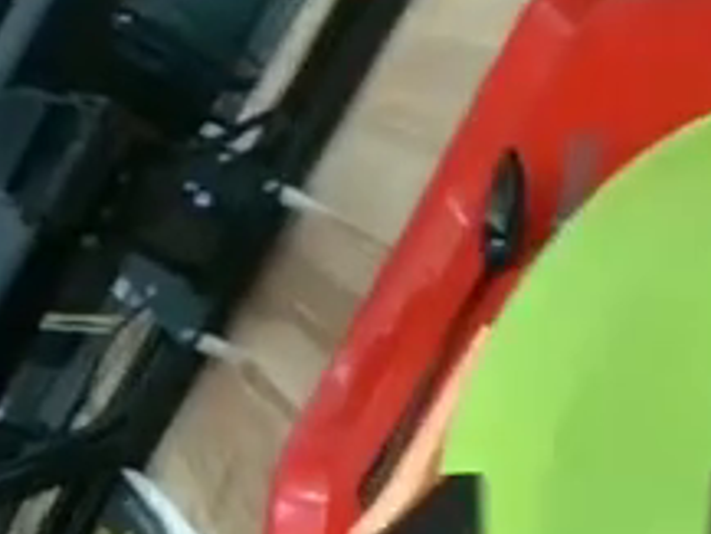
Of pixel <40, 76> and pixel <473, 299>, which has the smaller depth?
From the camera's viewpoint, the closer of pixel <40, 76> and pixel <473, 299> is pixel <473, 299>.

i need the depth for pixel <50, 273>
In camera coordinates, pixel <50, 273> has a depth of 104.8 centimetres.

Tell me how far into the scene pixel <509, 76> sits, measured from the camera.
The distance between the lens and pixel <509, 76> is 52.1 centimetres.

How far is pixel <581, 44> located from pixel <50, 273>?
The 3D distance between pixel <581, 44> and pixel <50, 273> comes to 67.6 centimetres.

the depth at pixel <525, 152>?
The range from the camera to pixel <525, 152> is 50.7 centimetres.

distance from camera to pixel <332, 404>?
From where the picture was taken, pixel <332, 404> is about 52.1 centimetres away.

